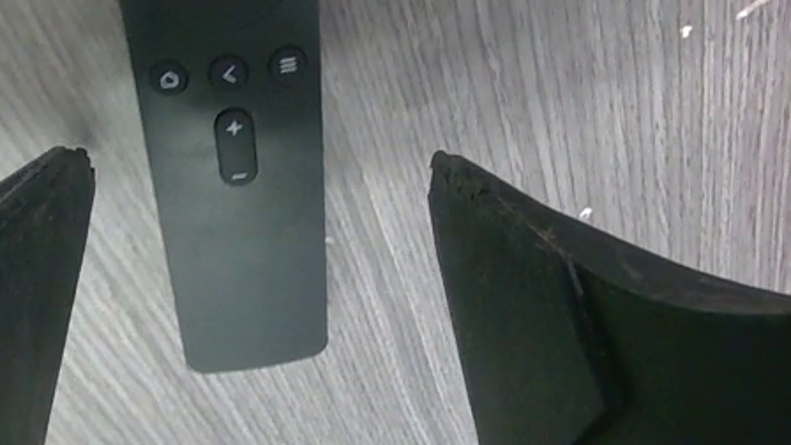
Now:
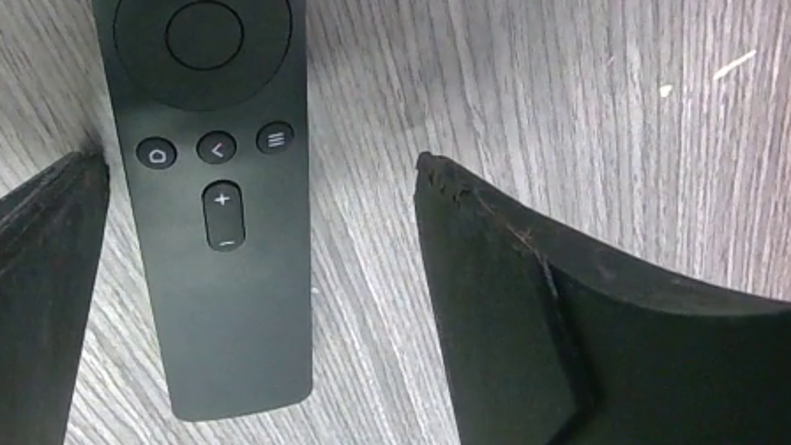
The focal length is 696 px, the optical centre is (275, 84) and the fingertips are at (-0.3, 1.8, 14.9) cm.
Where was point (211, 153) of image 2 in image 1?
[222, 78]
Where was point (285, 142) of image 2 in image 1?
[297, 68]
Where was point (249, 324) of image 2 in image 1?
[263, 267]
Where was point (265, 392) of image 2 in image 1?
[278, 345]
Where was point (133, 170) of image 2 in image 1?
[145, 96]
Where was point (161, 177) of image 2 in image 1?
[173, 103]
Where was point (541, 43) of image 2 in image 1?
out of view
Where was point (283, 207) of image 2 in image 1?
[295, 140]
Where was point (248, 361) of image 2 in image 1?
[261, 310]
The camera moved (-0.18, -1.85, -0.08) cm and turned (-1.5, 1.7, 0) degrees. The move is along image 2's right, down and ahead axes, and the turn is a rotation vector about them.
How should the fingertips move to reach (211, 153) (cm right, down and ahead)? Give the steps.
Same point in image 1: (222, 78)
Lens distortion: small
With the camera's turn undone = (222, 78) rotated by (1.5, -1.7, 0) degrees = (201, 60)
Disparity in y = 60 - 153 = -93 px
Pixels from centre = 60 - 84 = -24 px
Depth = (focal length * move down - pixels from centre * move ahead) / disparity = (696 * (-1.85) - (-24) * (-0.08)) / (-93) = (-1287.6 - 1.92) / (-93) = -1289.52 / (-93) = 13.9 cm
Right of the camera = (x - centre x) * depth / focal length = (211 - 275) * 13.9 / 696 = -1.3 cm
Down from the camera = (y - centre y) * depth / focal length = (153 - 84) * 13.9 / 696 = 1.4 cm
From the fingertips = (right, down, depth) - fingertips = (-1.3, 1.4, 13.9) - (-0.3, 1.8, 14.9) = (-1.0, -0.4, -1.0) cm
Between the fingers? maybe
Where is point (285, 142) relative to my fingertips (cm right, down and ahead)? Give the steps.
Same point in image 1: (297, 68)
Lens distortion: small
With the camera's turn undone = (297, 68) rotated by (1.5, -1.7, 0) degrees = (276, 50)
Disparity in y = 50 - 142 = -92 px
Pixels from centre = 50 - 84 = -34 px
Depth = (focal length * move down - pixels from centre * move ahead) / disparity = (696 * (-1.85) - (-34) * (-0.08)) / (-92) = (-1287.6 - 2.72) / (-92) = -1290.32 / (-92) = 14.0 cm
Right of the camera = (x - centre x) * depth / focal length = (285 - 275) * 14.0 / 696 = 0.2 cm
Down from the camera = (y - centre y) * depth / focal length = (142 - 84) * 14.0 / 696 = 1.2 cm
From the fingertips = (right, down, depth) - fingertips = (0.2, 1.2, 14.0) - (-0.3, 1.8, 14.9) = (0.5, -0.6, -0.9) cm
Between the fingers? maybe
